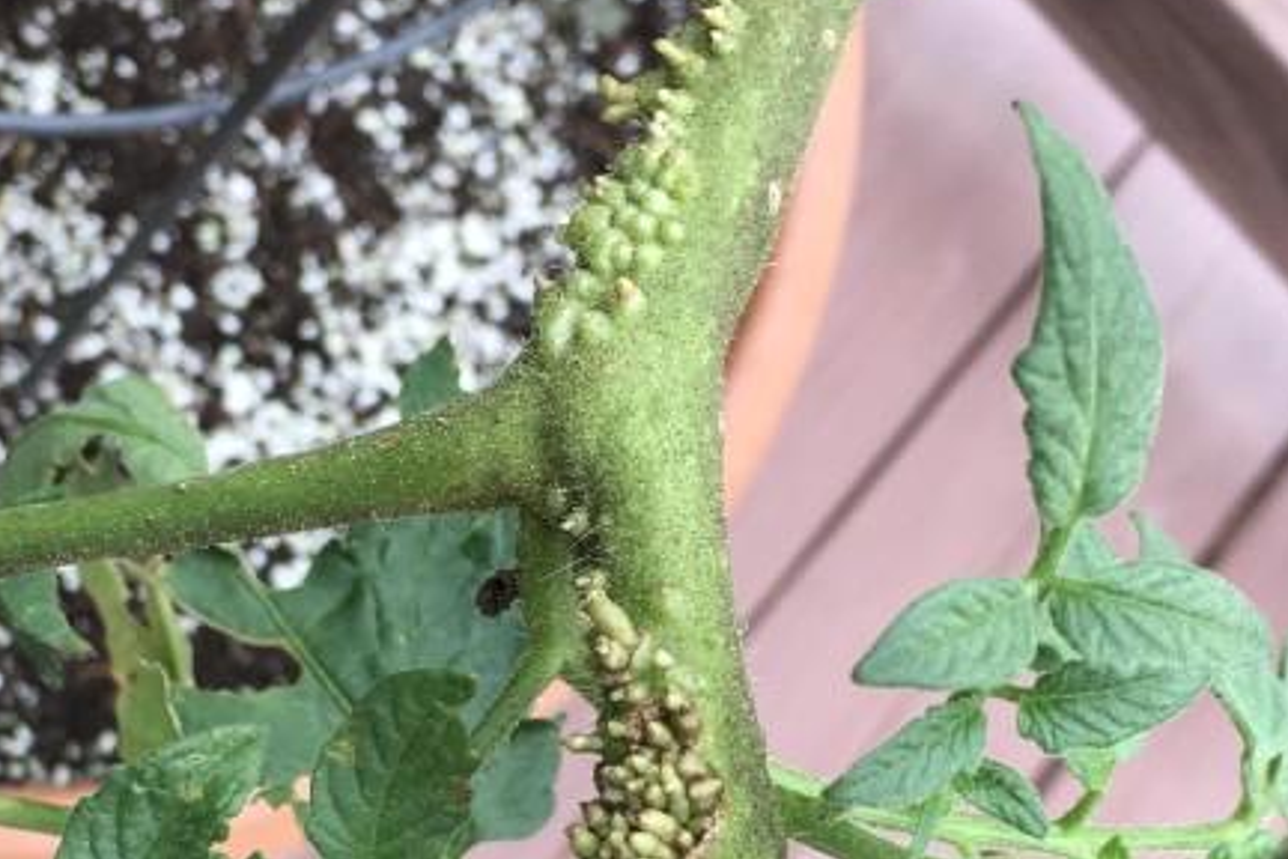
Of the green stem @ (1015, 839) and the black wire @ (290, 82), nearest the camera position is the green stem.
From where the picture was taken, the green leaflet @ (1086, 347) is about 42.5 cm away.
Seen from the camera, the spot at pixel (1220, 255) lies at a depth of 90.2 cm.
Between the spot at pixel (418, 290) and the spot at pixel (982, 156), the one that comes first in depth is the spot at pixel (418, 290).
In this image, the depth of the spot at pixel (305, 705) is roughly 50.2 cm.
A string stretched from the green leaflet @ (1086, 347) to the black wire @ (290, 82) would measure 30.5 cm.
